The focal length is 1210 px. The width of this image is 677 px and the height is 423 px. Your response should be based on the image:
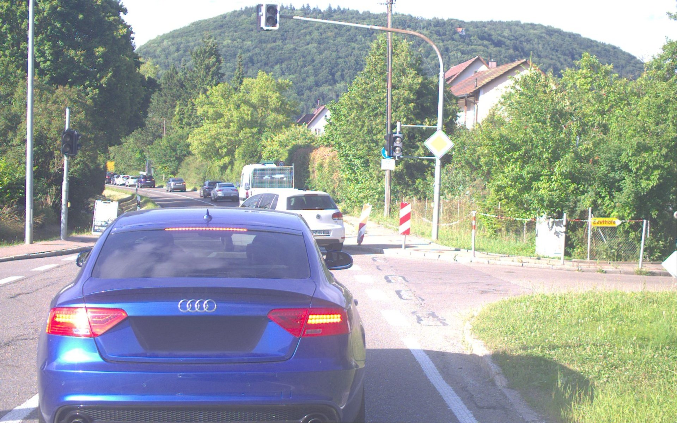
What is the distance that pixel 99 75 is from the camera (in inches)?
2828

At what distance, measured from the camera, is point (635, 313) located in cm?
1475

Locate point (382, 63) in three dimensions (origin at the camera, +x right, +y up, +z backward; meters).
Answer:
(2.11, 6.60, -55.73)

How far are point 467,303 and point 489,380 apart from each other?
21.8 feet

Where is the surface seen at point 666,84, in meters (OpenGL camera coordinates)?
(9.10, 3.37, -33.30)

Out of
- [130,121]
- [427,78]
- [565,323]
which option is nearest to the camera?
[565,323]

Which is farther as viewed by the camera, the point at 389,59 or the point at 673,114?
the point at 389,59

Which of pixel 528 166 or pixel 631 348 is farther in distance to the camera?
pixel 528 166

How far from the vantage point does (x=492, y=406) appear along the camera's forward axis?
874 centimetres

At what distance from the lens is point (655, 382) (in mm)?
9524

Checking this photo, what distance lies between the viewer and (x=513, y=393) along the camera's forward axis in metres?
9.18

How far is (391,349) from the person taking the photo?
453 inches

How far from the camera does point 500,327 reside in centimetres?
1253

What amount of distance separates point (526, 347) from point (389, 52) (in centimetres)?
4593

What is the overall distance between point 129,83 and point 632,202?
168 feet

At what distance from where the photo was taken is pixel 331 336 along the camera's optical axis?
617 centimetres

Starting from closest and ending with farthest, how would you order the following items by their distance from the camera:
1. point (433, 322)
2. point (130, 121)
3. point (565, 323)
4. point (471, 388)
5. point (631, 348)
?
point (471, 388), point (631, 348), point (565, 323), point (433, 322), point (130, 121)

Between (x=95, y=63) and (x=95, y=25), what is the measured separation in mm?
2782

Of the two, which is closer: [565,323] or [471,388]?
[471,388]

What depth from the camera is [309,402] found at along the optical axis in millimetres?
6009

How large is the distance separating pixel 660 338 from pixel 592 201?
17.0 meters

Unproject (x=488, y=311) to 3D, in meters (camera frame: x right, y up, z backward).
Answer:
(1.83, -1.24, -14.49)

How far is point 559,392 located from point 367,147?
156 feet
